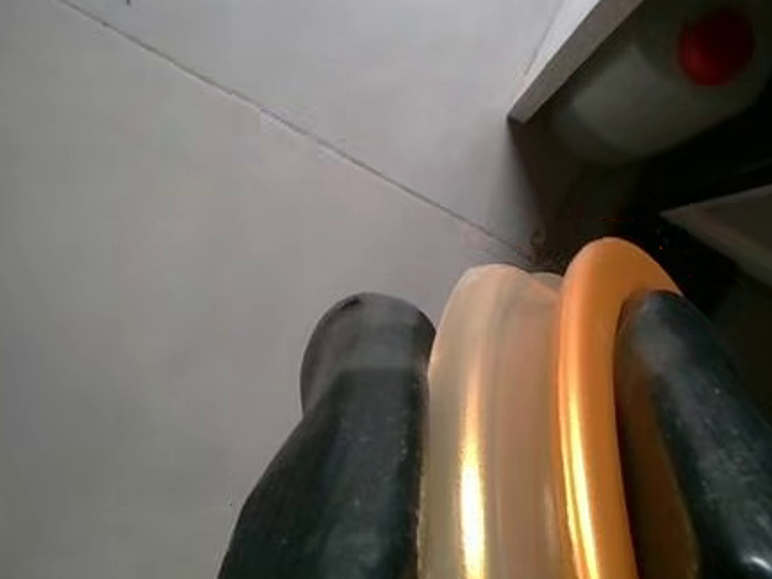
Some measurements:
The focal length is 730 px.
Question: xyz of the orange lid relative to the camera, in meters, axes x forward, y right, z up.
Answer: (0.067, 0.012, -0.017)

